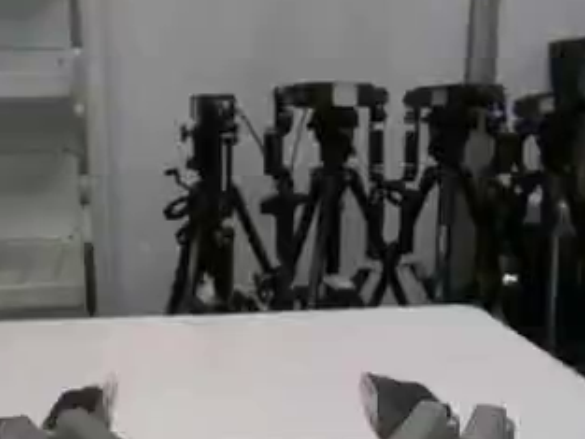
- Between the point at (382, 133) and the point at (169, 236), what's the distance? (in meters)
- Approx. 0.602 meters.
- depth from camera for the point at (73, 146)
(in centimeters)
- Approx. 138.4 centimeters.
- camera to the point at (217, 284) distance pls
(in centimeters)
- Approx. 115.7 centimeters.
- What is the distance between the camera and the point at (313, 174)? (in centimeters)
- Approx. 134.7 centimeters.
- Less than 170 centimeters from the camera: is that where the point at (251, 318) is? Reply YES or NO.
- YES.
